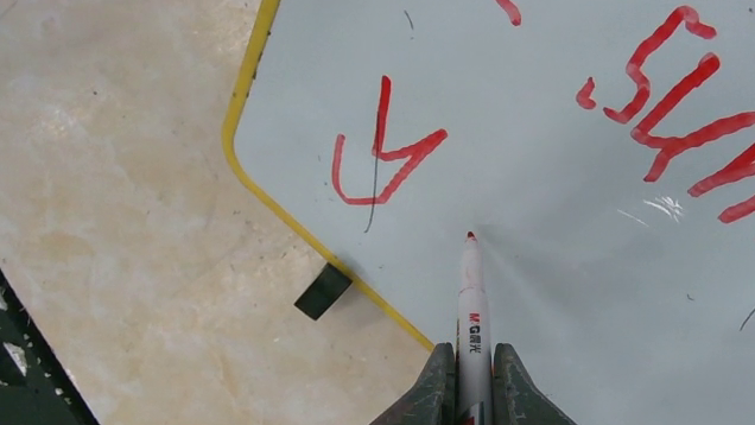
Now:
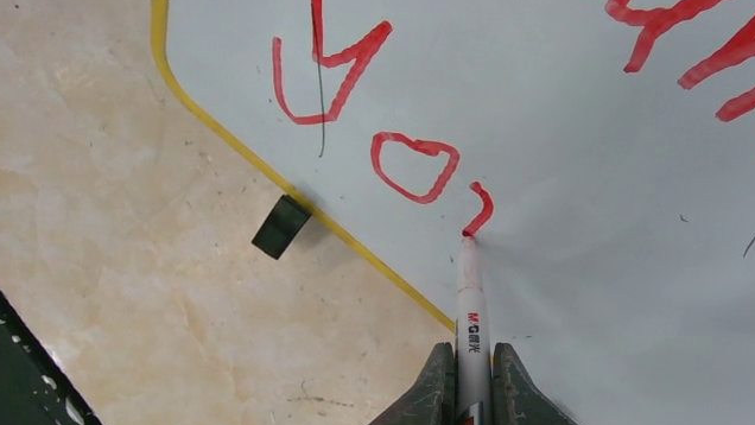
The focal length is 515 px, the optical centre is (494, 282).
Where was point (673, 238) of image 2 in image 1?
[680, 312]
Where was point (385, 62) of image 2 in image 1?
[436, 160]
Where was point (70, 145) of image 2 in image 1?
[128, 213]
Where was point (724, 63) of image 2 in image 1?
[725, 180]
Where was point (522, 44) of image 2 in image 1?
[559, 155]
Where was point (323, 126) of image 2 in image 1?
[372, 207]
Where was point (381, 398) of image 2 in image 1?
out of view
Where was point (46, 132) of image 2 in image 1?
[108, 201]
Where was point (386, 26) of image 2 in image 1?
[442, 133]
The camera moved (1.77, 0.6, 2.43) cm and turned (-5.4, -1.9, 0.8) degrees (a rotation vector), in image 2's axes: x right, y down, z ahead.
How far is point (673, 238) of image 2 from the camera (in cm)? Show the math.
In image 1: (680, 312)
Lens distortion: small
Without the rotation = (680, 312) rotated by (5.4, 1.9, -0.8) degrees = (699, 261)
Shift in x = 699 − 673 = 26 px
Pixels from centre = 699 − 494 = 205 px
Depth = (focal length × move right − pixels from centre × move ahead) ÷ shift = (515 × 1.77 − 205 × 2.43) ÷ 26 = (911.55 − 498.15) ÷ 26 = 413.4 ÷ 26 = 15.9 cm
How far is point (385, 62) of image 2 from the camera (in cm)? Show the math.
In image 1: (436, 160)
Lens distortion: small
Without the rotation = (436, 160) rotated by (5.4, 1.9, -0.8) degrees = (450, 109)
Shift in x = 450 − 385 = 65 px
Pixels from centre = 450 − 494 = -44 px
Depth = (focal length × move right − pixels from centre × move ahead) ÷ shift = (515 × 1.77 − (-44) × 2.43) ÷ 65 = (911.55 − (-106.92)) ÷ 65 = 1018.47 ÷ 65 = 15.7 cm
